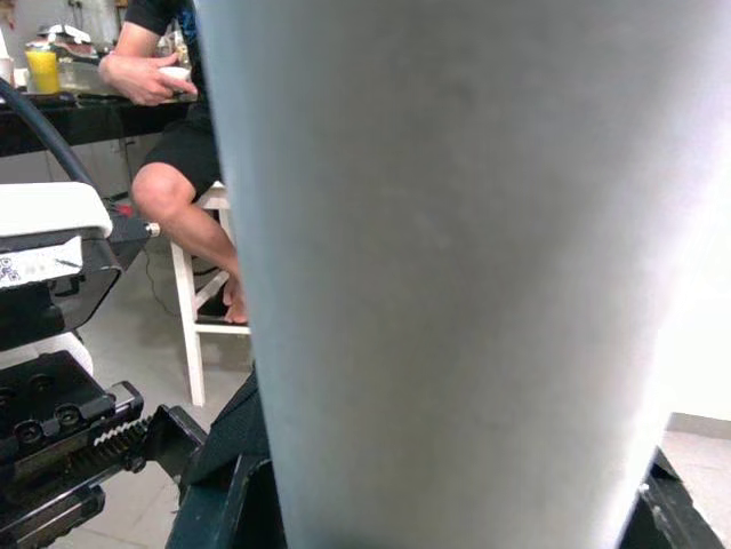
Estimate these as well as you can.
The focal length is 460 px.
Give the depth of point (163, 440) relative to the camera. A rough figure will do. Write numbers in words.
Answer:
fourteen centimetres
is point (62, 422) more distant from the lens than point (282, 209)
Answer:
yes
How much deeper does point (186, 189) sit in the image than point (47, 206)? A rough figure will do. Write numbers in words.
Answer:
ninety centimetres
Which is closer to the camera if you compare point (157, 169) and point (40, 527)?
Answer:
point (40, 527)
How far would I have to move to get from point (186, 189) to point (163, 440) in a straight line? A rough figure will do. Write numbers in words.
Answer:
ninety-five centimetres
